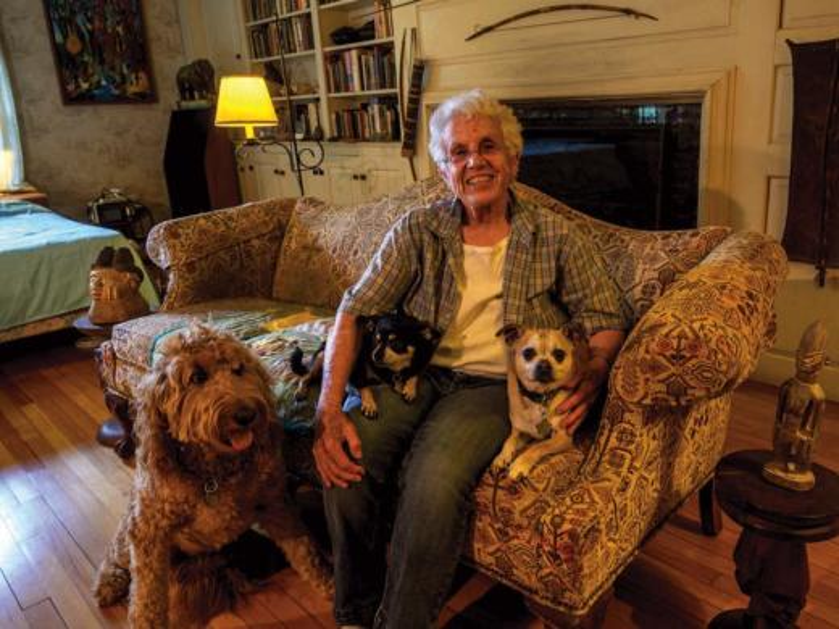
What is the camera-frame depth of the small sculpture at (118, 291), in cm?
239.8
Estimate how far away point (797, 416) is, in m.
1.18
